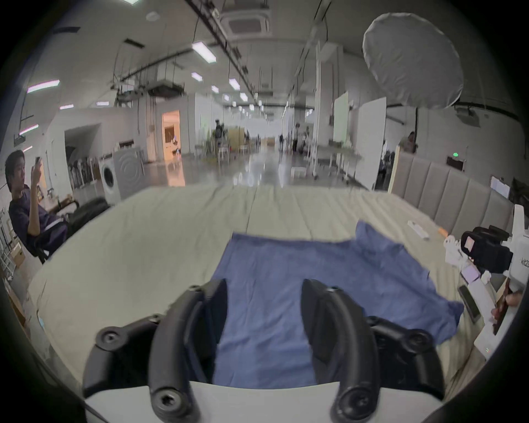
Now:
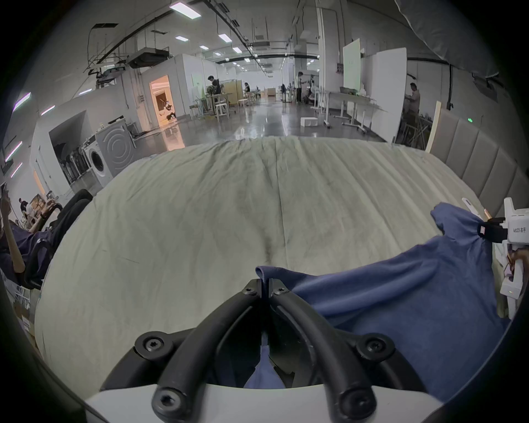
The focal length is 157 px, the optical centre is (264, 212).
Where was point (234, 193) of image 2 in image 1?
[224, 216]
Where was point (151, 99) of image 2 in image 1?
[161, 131]
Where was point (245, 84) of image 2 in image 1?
[247, 132]
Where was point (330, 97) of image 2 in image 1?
[319, 149]
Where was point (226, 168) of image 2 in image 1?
[221, 203]
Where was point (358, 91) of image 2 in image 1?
[344, 143]
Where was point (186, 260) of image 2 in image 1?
[194, 241]
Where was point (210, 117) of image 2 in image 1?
[212, 160]
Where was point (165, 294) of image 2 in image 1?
[180, 254]
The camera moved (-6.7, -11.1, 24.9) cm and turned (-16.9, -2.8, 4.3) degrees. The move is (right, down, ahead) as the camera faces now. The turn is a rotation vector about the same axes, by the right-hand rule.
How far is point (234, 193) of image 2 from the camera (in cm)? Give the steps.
Same point in image 1: (224, 216)
Lens distortion: small
With the camera's turn undone = (224, 216) rotated by (16.9, 2.8, -4.3) degrees = (230, 172)
Shift in y = 172 − 193 = -21 px
Pixels from centre = 172 − 212 = -40 px
Depth = (focal length × move down − pixels from centre × move ahead) ÷ shift = (157 × (-11.1) − (-40) × 24.9) ÷ (-21) = (-1742.7 − (-996)) ÷ (-21) = -746.7 ÷ (-21) = 35.6 cm
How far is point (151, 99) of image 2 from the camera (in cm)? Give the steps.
Same point in image 1: (161, 131)
Lens distortion: too large to triangulate
Estimated depth ≈ 430.9 cm
